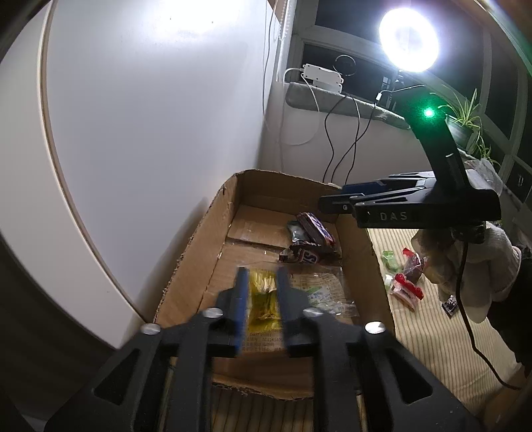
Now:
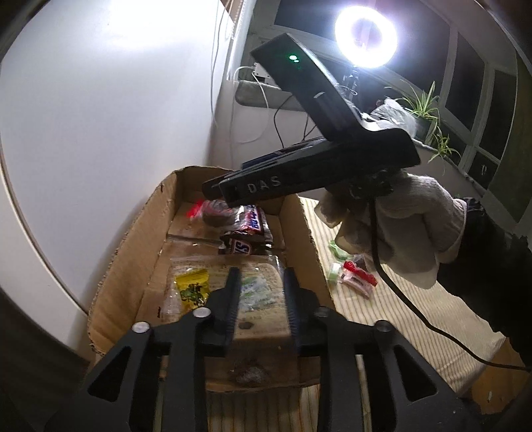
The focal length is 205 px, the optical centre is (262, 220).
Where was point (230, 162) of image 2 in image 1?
[279, 164]
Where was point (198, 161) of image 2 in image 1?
[250, 162]
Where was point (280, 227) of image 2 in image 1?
[338, 236]
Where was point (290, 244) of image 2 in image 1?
[350, 255]
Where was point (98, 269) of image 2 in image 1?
[156, 271]
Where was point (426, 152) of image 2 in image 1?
[468, 162]
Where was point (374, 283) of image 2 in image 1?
[420, 296]
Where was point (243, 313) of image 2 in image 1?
hidden
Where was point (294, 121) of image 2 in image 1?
[345, 126]
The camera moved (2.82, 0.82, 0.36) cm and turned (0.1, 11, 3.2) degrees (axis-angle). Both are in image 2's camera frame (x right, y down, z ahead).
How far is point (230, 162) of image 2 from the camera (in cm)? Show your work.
Match in image 1: (279, 164)
Lens distortion: small
Without the rotation = (279, 164) rotated by (-0.1, -11, -3.2) degrees = (236, 164)
Disparity in x = 236 − 230 = 6 px, too small to triangulate
Estimated depth ≈ 67.6 cm
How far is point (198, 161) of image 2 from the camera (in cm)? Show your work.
Match in image 1: (250, 162)
Lens distortion: small
Without the rotation = (250, 162) rotated by (-0.1, -11, -3.2) degrees = (206, 162)
Disparity in x = 206 − 198 = 8 px, too small to triangulate
Estimated depth ≈ 49.7 cm
